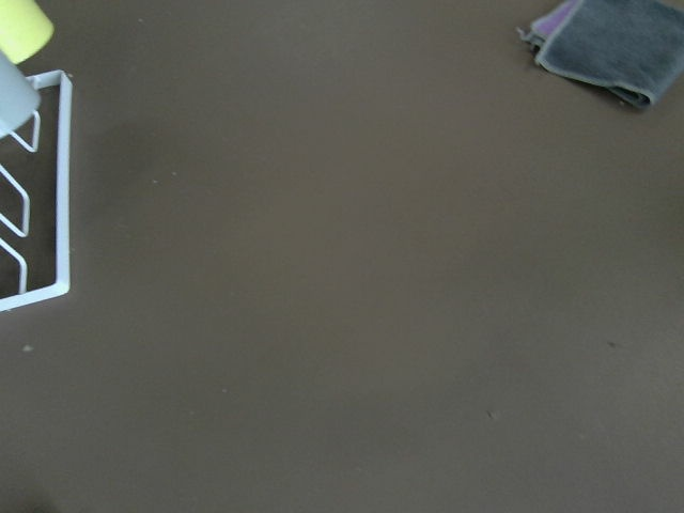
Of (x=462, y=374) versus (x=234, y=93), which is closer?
(x=462, y=374)

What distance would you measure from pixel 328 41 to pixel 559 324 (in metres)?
0.329

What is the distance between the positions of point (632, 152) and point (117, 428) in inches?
16.79

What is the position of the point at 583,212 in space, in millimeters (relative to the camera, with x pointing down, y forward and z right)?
(-32, 368, 179)

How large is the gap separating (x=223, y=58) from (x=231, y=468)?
363 millimetres

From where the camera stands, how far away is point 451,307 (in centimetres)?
34.1

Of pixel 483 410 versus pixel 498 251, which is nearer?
pixel 483 410

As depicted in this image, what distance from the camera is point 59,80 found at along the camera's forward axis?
46.4 cm

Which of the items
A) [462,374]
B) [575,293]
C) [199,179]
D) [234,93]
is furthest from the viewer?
[234,93]

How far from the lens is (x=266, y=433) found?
1.014 feet

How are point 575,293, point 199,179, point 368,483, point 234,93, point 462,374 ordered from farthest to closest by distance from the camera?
point 234,93 > point 199,179 > point 575,293 > point 462,374 > point 368,483

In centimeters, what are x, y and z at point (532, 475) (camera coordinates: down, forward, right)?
(12.9, 28.9, 11.1)

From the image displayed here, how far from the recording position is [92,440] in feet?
1.027

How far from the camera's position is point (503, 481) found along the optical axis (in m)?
0.289

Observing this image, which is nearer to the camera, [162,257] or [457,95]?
[162,257]

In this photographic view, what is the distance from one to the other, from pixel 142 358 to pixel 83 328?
0.170 feet

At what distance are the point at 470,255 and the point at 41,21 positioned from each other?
1.191 feet

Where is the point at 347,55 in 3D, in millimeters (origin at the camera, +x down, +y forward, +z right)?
(-187, 462, 4)

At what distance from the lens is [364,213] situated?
38.0cm

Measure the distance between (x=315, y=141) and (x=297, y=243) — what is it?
0.322 feet

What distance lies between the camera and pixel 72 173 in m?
0.416

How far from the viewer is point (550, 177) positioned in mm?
384

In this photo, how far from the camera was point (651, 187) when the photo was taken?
374mm
